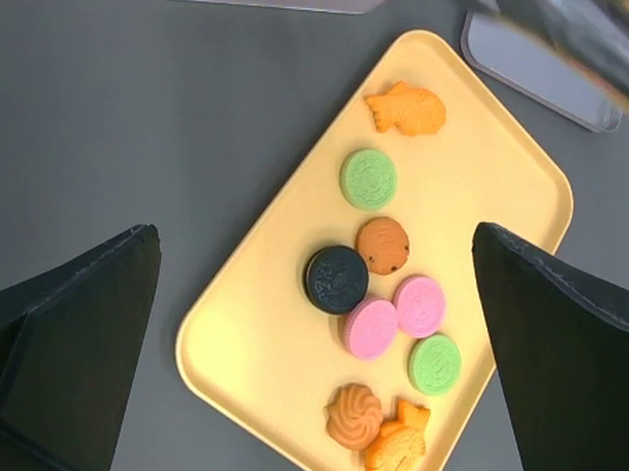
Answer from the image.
Input: Let's figure out how wide the orange swirl cookie at (354, 413) is. Measure in m. Digits only.
Output: 0.037
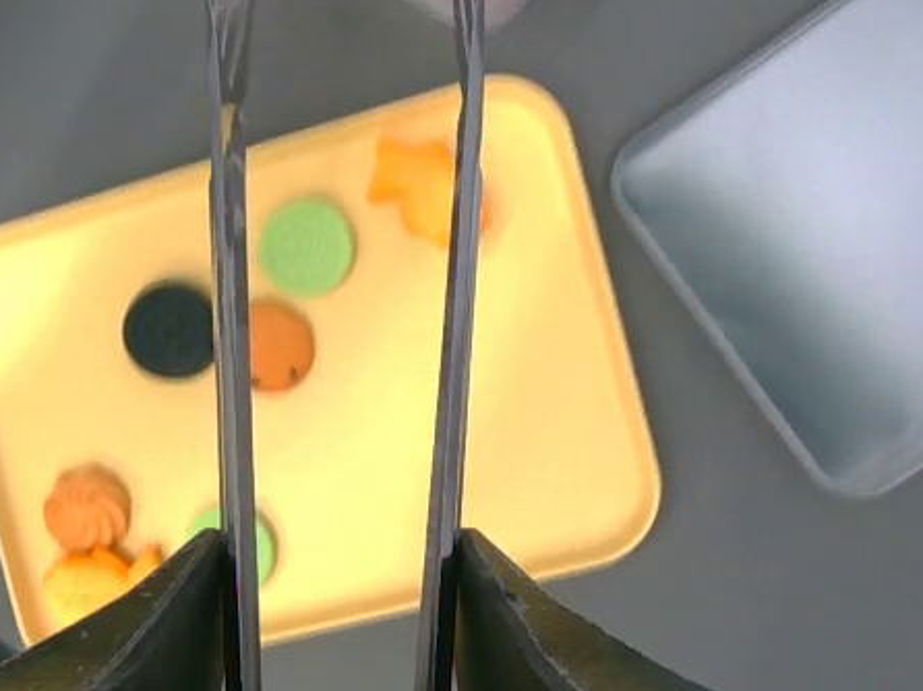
Input: Let's figure out how wide the orange cookie at (85, 509) is. Measure in m. Digits only.
Output: 0.042
